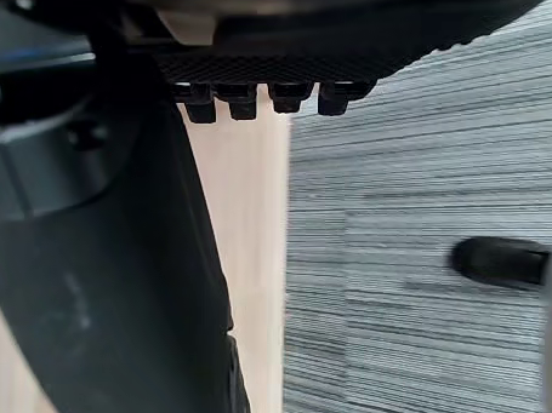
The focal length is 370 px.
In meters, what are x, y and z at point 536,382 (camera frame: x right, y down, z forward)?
(0.346, 0.233, 0.491)

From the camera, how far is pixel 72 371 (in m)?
0.062

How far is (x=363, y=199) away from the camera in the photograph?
62.4cm

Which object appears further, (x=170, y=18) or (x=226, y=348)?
(x=226, y=348)

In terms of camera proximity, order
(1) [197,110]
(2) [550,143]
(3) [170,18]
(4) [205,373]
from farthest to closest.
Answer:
(2) [550,143] > (1) [197,110] > (4) [205,373] > (3) [170,18]

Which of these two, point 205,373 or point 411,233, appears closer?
point 205,373

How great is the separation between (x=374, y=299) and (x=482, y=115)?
330mm

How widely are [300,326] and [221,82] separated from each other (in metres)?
0.635

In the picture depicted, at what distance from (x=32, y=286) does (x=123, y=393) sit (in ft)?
0.085

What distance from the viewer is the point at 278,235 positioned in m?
0.678

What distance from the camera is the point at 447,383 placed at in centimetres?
54.5

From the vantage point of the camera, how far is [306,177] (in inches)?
26.77

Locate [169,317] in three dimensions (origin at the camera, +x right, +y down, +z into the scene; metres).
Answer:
(-0.018, 0.019, 0.064)

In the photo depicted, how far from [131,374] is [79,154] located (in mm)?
40

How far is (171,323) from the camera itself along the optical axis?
0.211ft

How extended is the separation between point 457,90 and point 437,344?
38.9cm

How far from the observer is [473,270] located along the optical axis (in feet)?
1.717

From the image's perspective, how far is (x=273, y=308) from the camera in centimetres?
66.4

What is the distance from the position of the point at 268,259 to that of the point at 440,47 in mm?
608

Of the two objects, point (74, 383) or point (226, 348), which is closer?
point (74, 383)

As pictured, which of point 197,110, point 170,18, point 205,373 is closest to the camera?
point 170,18

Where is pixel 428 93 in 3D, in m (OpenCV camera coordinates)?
(0.245, -0.181, 0.581)

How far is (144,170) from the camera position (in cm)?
5.5
